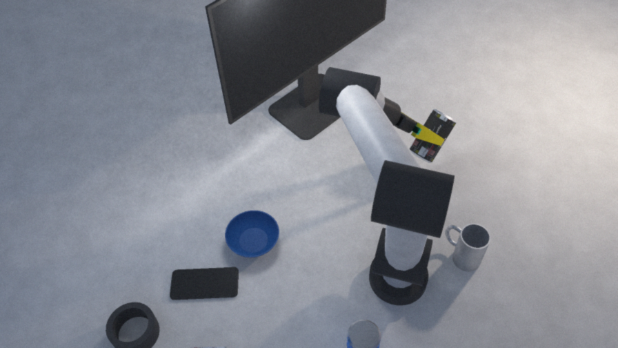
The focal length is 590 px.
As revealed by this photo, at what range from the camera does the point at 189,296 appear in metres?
1.33

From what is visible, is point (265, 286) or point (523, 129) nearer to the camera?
point (265, 286)

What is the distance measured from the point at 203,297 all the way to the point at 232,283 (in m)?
0.07

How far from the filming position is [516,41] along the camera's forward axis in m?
1.83

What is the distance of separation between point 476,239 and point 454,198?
15.7 cm

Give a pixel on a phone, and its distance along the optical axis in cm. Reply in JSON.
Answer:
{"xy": [204, 283], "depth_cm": 135.1}

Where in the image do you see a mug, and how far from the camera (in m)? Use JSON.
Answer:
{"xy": [465, 253], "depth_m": 1.305}

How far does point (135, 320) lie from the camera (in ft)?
4.30

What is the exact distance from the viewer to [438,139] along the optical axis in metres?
1.41

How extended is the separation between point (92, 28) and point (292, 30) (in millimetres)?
852

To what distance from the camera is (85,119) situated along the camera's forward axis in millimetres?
1679

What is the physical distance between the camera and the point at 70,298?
134.6 centimetres

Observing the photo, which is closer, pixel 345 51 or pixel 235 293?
pixel 235 293

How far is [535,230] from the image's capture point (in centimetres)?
142.2

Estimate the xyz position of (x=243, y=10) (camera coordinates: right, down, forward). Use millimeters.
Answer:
(-138, -346, 1250)

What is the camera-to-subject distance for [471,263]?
4.359 ft

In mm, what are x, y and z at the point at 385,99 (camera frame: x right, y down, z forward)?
(167, -164, 1293)

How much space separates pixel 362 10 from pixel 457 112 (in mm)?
391

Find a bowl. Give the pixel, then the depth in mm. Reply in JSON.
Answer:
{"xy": [252, 233], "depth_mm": 1432}

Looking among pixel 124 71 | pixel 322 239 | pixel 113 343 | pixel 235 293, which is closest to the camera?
pixel 113 343
